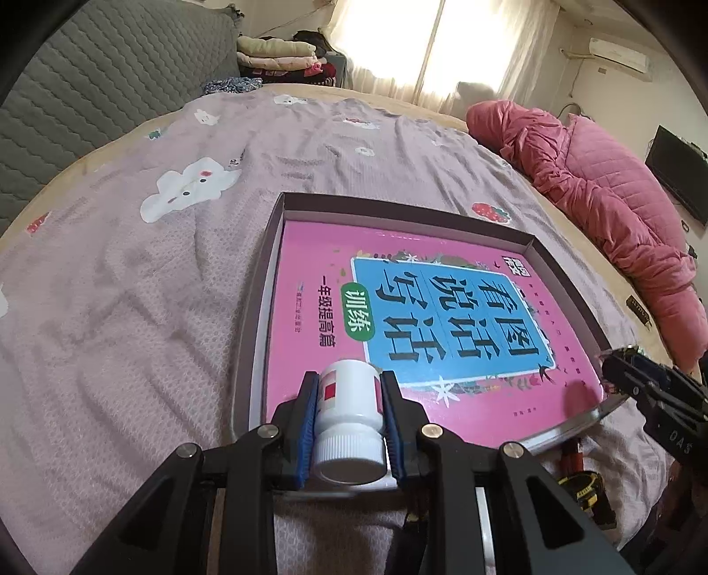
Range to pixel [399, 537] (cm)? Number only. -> 10.1
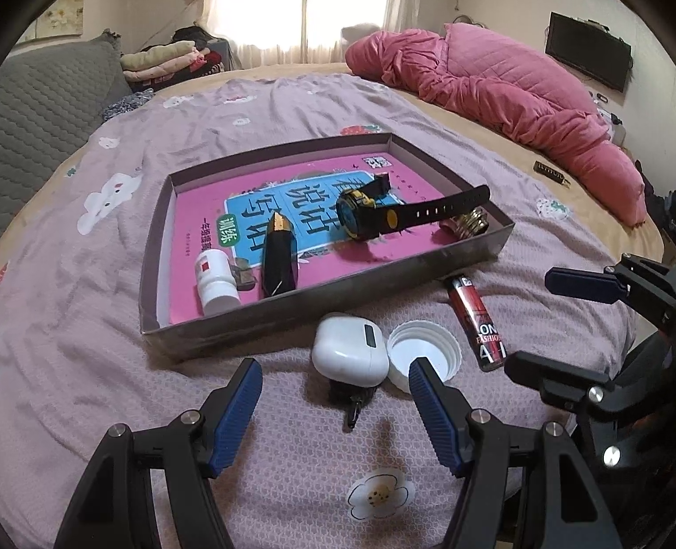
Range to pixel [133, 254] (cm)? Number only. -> 20.9
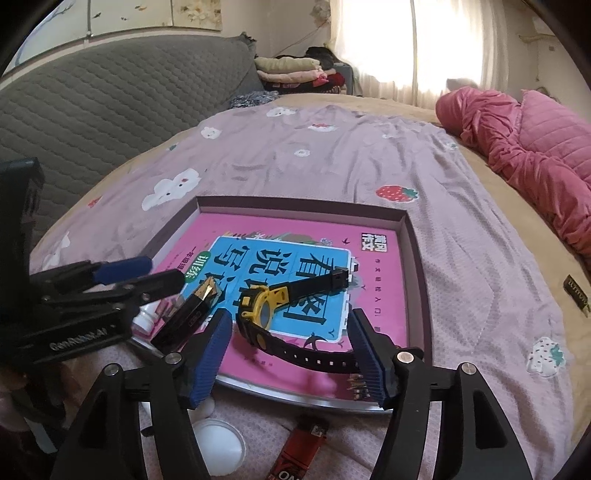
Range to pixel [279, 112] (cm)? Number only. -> 78.3
